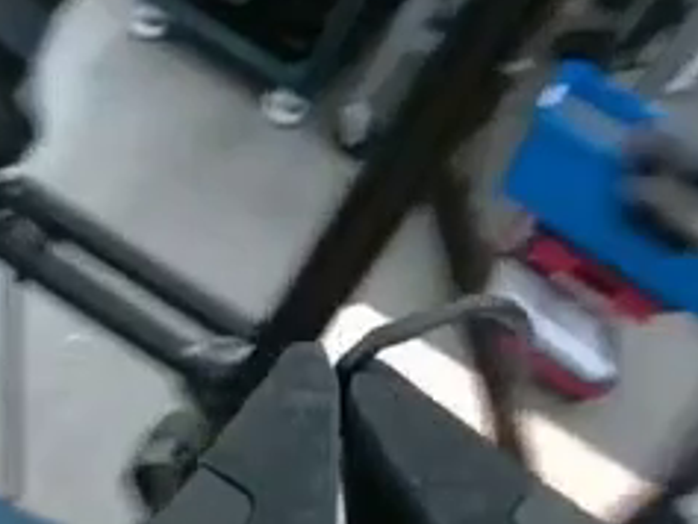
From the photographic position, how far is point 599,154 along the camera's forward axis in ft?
6.326

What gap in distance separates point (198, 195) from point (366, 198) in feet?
5.245

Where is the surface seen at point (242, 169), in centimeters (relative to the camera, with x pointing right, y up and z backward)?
(-25.7, 22.2, -224.9)

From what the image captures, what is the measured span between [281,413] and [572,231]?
2.009 m

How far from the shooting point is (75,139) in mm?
2019

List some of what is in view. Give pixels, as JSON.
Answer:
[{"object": "cord", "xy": [434, 319]}]

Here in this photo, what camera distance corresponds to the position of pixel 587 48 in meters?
2.872

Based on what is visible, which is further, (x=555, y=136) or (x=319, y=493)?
(x=555, y=136)

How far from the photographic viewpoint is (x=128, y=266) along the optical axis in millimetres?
663

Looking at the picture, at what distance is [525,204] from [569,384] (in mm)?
418

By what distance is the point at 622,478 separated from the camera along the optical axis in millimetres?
788

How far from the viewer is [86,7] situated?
247.1 cm

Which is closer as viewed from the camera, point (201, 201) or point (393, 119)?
point (393, 119)

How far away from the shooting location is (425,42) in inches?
95.36

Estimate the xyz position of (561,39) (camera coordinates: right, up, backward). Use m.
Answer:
(0.611, 0.654, -2.842)

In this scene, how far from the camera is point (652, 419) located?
90.43 inches

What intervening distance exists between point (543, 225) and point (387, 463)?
210.9cm

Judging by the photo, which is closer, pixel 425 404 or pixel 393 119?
pixel 425 404
